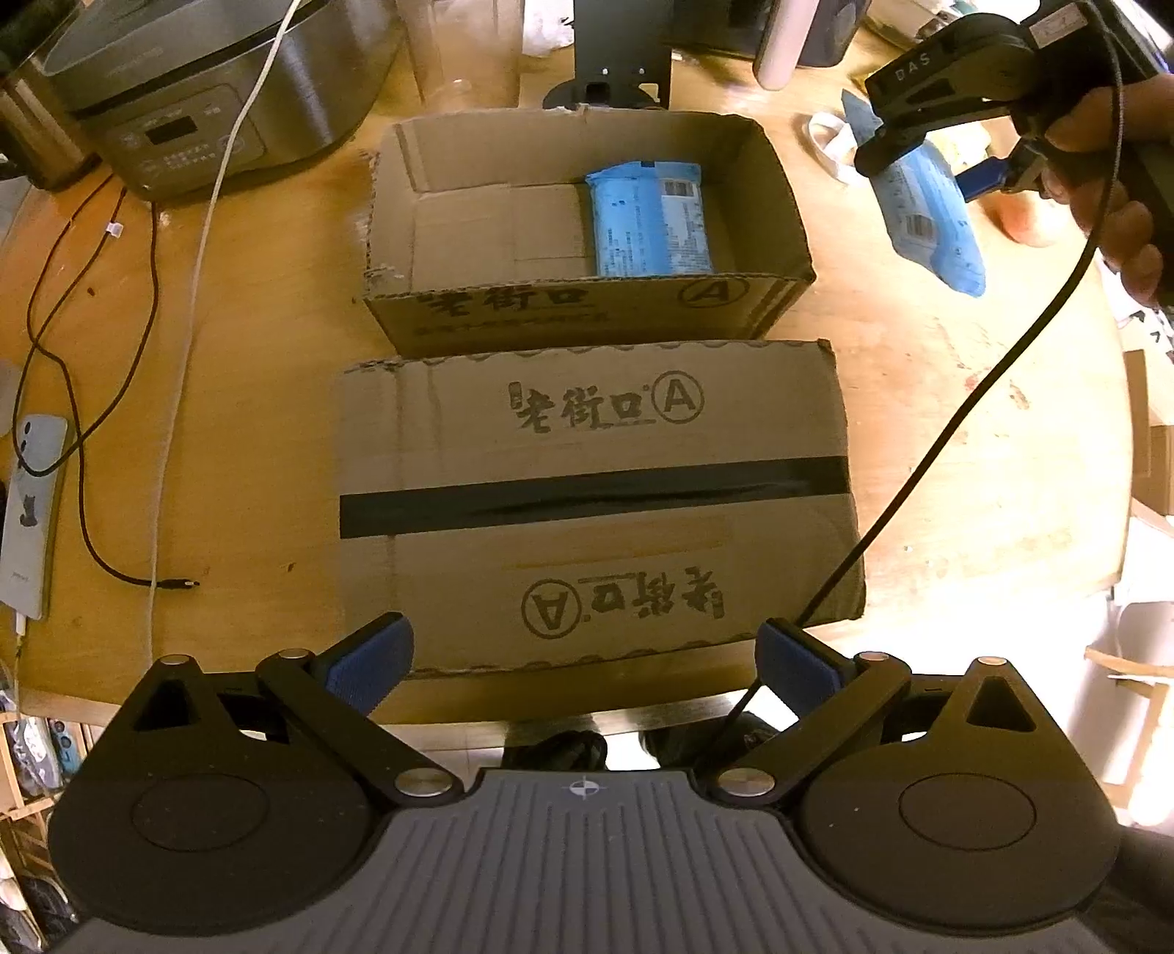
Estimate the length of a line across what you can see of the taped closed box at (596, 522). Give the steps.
True span: about 13.1 cm
Edge pixels: (585, 347), (606, 659)
Span in pixels = sqrt((606 - 585)^2 + (659 - 347)^2) = 313 px
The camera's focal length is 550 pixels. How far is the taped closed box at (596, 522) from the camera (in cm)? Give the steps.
Depth = focal length * true span / span in pixels = 550 * 13.1 / 313 = 23.0 cm
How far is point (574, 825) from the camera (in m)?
0.052
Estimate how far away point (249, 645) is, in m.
0.280
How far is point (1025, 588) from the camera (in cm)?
33.3
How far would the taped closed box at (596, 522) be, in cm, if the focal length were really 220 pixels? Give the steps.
Depth = focal length * true span / span in pixels = 220 * 13.1 / 313 = 9.2 cm
